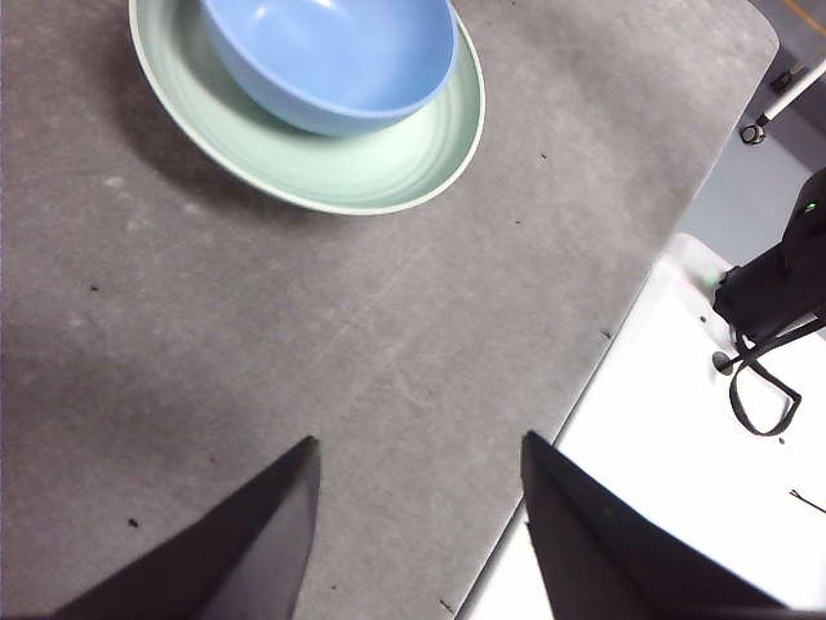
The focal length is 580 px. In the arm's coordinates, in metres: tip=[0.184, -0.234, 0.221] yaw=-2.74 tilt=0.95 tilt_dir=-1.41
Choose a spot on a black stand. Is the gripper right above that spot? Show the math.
Black stand: pixel (775, 291)
Where the gripper would land: (297, 578)
Offset right in the image ≈ 0.322 m
Offset up in the image ≈ 0.199 m
Image right, in the arm's axes = (cos(yaw), sin(yaw)) = (cos(-2.74), sin(-2.74)) = (-0.920, -0.391)
Image up, in the arm's axes = (-sin(yaw), cos(yaw)) = (0.391, -0.920)
Move = offset right × image right + offset up × image up = 0.322 × (-0.920, -0.391) + 0.199 × (0.391, -0.920) = (-0.218, -0.309) m
New position = tip + move = (0.184, -0.234) + (-0.218, -0.309) = (-0.034, -0.543) m
Length of the move = √((-0.218)² + (-0.309)²) = 0.378 m
Lined up (within 0.02 m)? 0.378 ≥ 0.02, so no
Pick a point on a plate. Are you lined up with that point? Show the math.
Plate: pixel (350, 160)
Where the gripper would land: (297, 578)
Offset right in the image ≈ 0.006 m
Offset up in the image ≈ 0.259 m
Image right, in the arm's axes = (cos(yaw), sin(yaw)) = (cos(-2.74), sin(-2.74)) = (-0.920, -0.391)
Image up, in the arm's axes = (-sin(yaw), cos(yaw)) = (0.391, -0.920)
Move = offset right × image right + offset up × image up = 0.006 × (-0.920, -0.391) + 0.259 × (0.391, -0.920) = (0.096, -0.241) m
New position = tip + move = (0.184, -0.234) + (0.096, -0.241) = (0.280, -0.475) m
Length of the move = √(0.096² + (-0.241)²) = 0.259 m
Lined up (within 0.02 m)? 0.259 ≥ 0.02, so no
